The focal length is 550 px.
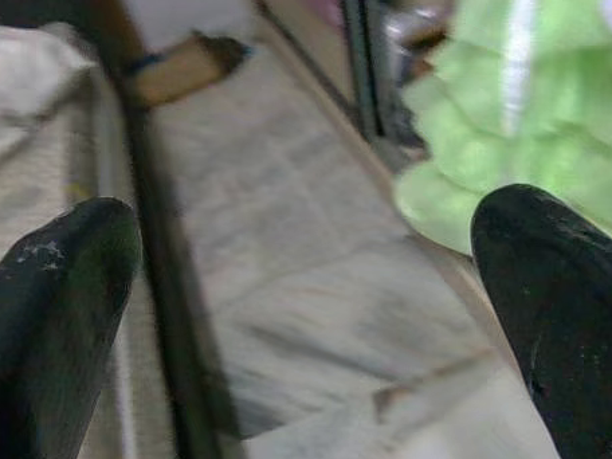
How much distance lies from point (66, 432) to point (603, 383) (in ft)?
0.224

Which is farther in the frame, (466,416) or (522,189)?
(466,416)

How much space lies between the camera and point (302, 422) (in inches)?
33.93

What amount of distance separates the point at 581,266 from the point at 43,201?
719 mm

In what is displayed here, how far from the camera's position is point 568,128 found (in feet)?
2.170

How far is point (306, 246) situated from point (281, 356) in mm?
233

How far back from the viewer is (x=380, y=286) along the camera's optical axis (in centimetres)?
98.1

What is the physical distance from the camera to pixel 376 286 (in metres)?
0.983

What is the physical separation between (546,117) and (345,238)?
48.1 centimetres

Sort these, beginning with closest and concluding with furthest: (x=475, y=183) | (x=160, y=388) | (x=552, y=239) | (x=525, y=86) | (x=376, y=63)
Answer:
1. (x=552, y=239)
2. (x=160, y=388)
3. (x=525, y=86)
4. (x=475, y=183)
5. (x=376, y=63)

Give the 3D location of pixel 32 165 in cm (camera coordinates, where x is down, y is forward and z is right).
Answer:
(-9.0, 75.6, -38.7)

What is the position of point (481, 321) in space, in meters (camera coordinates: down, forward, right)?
(0.146, 0.906, 0.279)

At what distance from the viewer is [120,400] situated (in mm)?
496

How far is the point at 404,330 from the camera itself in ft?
3.016

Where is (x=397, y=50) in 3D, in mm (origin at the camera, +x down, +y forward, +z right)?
(-351, 1069, 180)

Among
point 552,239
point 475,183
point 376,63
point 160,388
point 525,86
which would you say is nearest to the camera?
point 552,239

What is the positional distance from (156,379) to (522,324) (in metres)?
0.517

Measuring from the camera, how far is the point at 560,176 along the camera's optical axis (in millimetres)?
699

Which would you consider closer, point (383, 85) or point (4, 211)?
point (4, 211)

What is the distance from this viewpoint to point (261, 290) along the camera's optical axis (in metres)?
1.030

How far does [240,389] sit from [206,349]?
0.342 ft

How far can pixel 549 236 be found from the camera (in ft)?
0.261

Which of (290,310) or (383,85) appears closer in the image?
(290,310)
